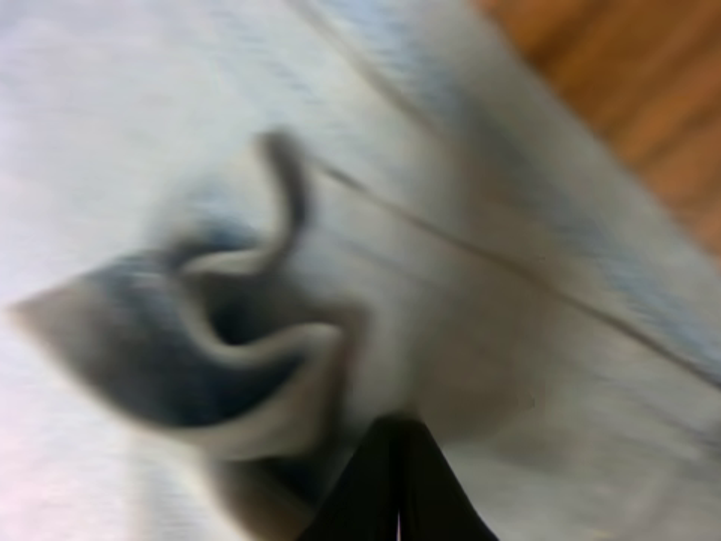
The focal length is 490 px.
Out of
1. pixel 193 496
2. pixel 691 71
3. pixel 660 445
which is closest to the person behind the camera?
pixel 691 71

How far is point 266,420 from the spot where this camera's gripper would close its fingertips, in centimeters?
2.7

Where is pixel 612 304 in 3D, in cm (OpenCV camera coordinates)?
(4.3, 0.6, 8.0)

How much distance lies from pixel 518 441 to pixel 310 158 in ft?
0.216

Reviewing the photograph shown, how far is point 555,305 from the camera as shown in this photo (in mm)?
82

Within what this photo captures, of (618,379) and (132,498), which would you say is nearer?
(618,379)

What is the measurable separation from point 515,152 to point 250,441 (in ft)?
0.254

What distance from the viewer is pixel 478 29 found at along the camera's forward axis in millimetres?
70

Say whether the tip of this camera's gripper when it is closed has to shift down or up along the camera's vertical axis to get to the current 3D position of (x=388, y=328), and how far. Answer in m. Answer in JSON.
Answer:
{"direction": "up", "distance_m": 0.024}

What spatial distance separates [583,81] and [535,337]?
0.140 feet

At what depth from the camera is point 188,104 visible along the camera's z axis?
8.4 centimetres

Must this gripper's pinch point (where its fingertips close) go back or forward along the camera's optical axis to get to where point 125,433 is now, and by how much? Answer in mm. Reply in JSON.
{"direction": "forward", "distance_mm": 19}

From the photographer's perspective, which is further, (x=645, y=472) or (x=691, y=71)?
(x=645, y=472)

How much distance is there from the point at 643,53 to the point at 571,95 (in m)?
0.011

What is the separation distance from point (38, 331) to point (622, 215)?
118 millimetres

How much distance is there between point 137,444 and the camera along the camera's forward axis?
0.373 feet

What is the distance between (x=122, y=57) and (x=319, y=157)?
0.037 meters

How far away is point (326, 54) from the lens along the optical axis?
7.6 centimetres

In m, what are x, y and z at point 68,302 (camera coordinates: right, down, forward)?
(-0.060, 0.007, 0.105)

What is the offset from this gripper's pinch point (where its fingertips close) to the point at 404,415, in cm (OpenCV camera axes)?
(0.2, -0.6, 0.1)

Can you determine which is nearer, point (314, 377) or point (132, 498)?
point (314, 377)

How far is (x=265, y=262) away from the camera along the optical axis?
0.296ft

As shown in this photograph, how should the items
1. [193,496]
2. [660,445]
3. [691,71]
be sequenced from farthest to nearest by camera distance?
[193,496] → [660,445] → [691,71]

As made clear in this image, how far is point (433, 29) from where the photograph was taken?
0.071 m

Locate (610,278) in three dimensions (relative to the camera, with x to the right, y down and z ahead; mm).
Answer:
(42, 1, 78)

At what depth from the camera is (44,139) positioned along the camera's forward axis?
0.305ft

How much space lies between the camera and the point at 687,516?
90 millimetres
